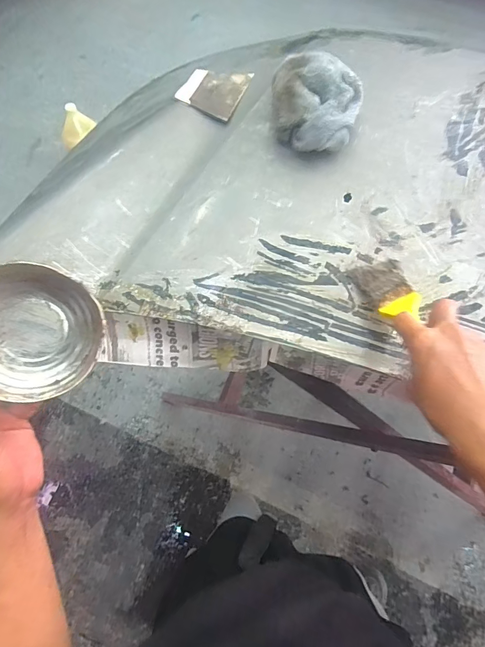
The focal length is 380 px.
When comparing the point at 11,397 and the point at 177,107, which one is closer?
the point at 11,397

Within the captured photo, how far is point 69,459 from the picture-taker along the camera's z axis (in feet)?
4.140

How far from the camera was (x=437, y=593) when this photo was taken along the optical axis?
117.5 cm

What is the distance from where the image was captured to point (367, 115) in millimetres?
613

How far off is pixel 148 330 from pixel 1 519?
282 mm

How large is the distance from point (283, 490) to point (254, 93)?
3.698 feet

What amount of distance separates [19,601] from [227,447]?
103.7cm

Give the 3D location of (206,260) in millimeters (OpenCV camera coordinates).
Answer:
(-50, -86, 518)

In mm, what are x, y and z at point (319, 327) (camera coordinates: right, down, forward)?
(96, 5, 477)

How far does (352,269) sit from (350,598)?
0.374 m

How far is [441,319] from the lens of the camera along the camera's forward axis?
1.172ft

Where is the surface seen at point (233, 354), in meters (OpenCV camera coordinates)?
(-0.012, 0.043, 0.537)

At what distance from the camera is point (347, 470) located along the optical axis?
1.289 metres

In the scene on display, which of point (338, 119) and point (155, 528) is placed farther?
point (155, 528)

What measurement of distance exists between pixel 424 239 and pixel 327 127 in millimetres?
211

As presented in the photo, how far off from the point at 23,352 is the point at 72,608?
1163mm

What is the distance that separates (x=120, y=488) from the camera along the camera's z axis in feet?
4.068

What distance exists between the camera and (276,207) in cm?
54.7

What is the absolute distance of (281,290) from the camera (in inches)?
19.58

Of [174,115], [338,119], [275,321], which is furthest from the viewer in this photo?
[174,115]

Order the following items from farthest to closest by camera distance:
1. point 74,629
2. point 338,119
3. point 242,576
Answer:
point 74,629 > point 338,119 > point 242,576

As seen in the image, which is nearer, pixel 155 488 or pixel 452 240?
pixel 452 240

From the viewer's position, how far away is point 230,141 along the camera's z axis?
23.95 inches
